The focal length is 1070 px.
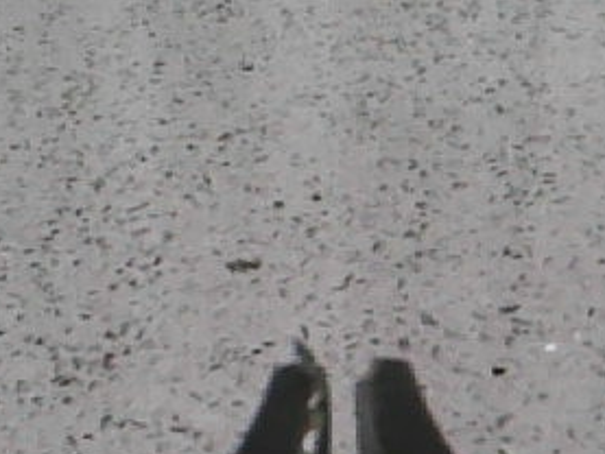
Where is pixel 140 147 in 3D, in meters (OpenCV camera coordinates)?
(-0.033, -0.016, 0.220)

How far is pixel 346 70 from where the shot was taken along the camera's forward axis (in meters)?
0.239

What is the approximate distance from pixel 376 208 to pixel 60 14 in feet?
0.353

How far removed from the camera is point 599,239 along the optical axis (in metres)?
0.193

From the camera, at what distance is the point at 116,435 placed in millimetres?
165

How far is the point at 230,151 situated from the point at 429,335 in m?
0.063

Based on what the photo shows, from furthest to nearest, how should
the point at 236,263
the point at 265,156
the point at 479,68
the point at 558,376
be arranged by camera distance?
1. the point at 479,68
2. the point at 265,156
3. the point at 236,263
4. the point at 558,376

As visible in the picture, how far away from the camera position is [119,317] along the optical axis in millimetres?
183

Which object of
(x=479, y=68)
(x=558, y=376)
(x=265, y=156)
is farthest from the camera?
(x=479, y=68)

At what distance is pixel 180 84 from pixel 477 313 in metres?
0.093

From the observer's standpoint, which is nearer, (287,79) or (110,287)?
(110,287)

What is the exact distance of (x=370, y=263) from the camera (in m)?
0.191

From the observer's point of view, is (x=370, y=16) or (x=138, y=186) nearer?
(x=138, y=186)

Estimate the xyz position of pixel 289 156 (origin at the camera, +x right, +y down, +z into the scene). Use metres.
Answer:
(-0.003, -0.014, 0.216)

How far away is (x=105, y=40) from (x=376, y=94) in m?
0.068

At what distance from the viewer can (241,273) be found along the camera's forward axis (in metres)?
0.191

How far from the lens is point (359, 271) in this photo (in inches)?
7.47

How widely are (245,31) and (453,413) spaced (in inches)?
4.79

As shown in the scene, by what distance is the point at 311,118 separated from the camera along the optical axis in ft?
0.739

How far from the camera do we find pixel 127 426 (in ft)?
0.546

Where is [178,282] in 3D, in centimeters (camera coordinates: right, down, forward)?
(-2.2, 1.0, 18.9)

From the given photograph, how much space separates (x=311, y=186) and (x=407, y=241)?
24mm

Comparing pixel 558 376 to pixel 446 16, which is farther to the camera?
pixel 446 16
